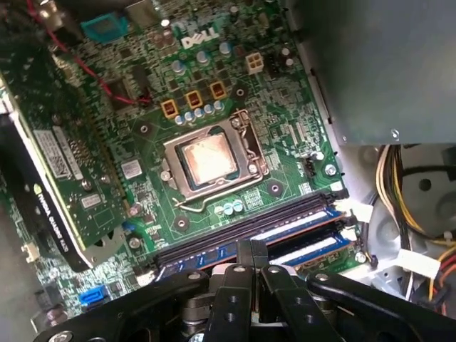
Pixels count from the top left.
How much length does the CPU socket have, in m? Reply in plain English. Roughly 0.073 metres.
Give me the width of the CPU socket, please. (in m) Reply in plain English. The CPU socket: about 0.051 metres.
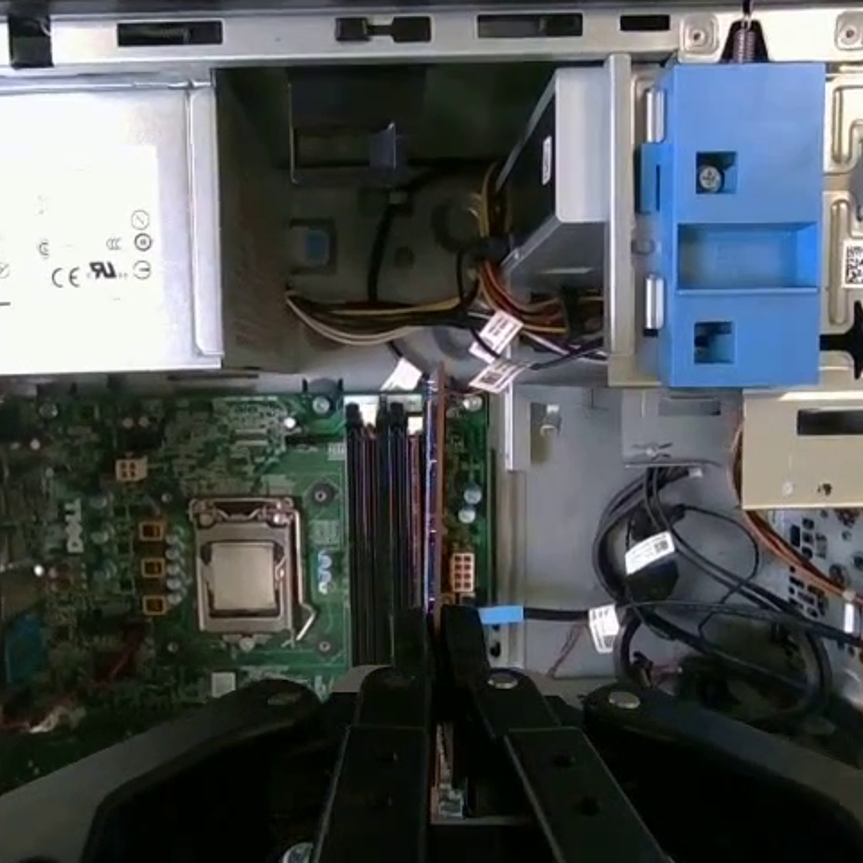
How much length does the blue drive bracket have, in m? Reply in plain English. Roughly 0.081 metres.
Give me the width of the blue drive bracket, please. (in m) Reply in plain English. The blue drive bracket: about 0.042 metres.
